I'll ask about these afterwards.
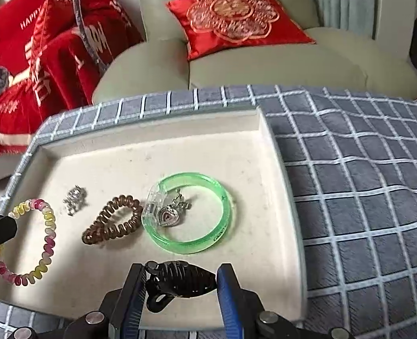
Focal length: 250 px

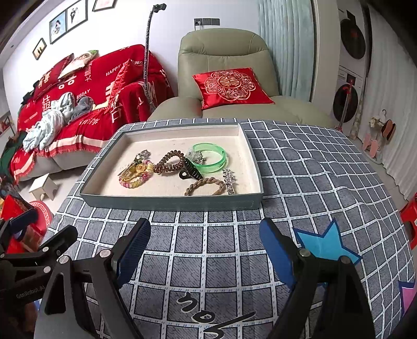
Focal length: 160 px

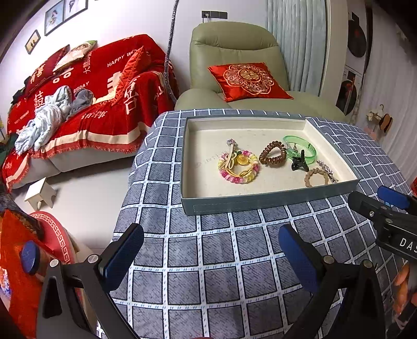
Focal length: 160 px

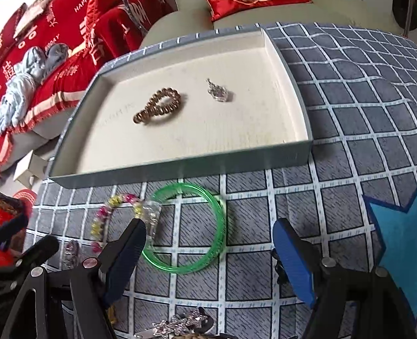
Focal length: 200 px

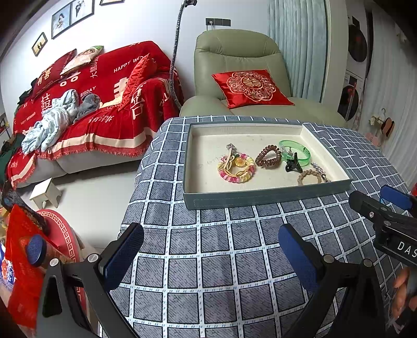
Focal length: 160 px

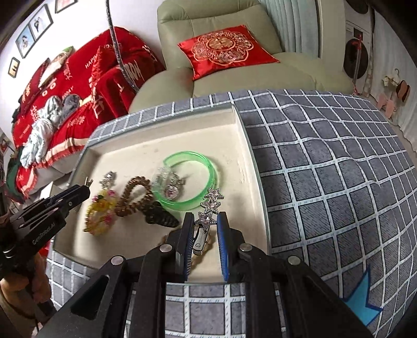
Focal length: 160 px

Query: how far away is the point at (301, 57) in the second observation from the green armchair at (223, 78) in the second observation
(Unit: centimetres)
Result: Best guess: 60.6 centimetres.
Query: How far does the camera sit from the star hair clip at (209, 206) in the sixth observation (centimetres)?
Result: Estimated at 13.5 centimetres.
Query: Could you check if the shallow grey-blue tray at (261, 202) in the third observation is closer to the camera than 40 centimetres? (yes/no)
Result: yes
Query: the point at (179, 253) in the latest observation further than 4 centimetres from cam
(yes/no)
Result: yes
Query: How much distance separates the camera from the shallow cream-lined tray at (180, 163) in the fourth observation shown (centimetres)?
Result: Roughly 15.8 centimetres from the viewpoint.
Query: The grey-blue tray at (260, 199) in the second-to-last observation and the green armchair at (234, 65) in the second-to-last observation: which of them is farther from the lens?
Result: I think the green armchair.
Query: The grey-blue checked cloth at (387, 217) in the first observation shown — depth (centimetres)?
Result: It's 18.8 centimetres away.
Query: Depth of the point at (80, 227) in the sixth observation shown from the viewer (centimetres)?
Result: Its depth is about 19.0 centimetres.
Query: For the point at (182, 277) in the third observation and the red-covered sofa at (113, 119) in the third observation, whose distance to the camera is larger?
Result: The red-covered sofa at (113, 119) in the third observation is further away.
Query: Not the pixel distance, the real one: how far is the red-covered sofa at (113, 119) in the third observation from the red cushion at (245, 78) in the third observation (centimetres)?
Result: They're about 77.2 centimetres apart.
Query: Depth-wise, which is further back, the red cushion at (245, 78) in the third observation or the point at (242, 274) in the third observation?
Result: That's the red cushion at (245, 78) in the third observation.
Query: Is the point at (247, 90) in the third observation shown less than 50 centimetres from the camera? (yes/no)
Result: no
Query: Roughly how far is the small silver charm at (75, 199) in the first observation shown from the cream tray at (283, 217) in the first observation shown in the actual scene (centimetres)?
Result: Roughly 20.5 centimetres in a straight line.
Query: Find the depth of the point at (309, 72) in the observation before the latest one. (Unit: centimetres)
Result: It's roughly 86.0 centimetres from the lens.
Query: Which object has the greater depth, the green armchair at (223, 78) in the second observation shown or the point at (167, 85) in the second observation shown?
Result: Farther: the point at (167, 85) in the second observation shown
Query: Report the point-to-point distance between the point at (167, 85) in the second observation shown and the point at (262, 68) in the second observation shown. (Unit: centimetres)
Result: Around 84.1 centimetres.
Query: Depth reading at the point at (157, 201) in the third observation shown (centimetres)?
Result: I'd say 20.8 centimetres.
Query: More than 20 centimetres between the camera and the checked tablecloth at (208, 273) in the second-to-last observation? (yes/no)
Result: no
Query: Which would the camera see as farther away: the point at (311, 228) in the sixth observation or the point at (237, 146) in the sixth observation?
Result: It would be the point at (237, 146) in the sixth observation.
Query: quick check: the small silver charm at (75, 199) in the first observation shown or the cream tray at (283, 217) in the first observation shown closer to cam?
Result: The cream tray is closer to the camera.
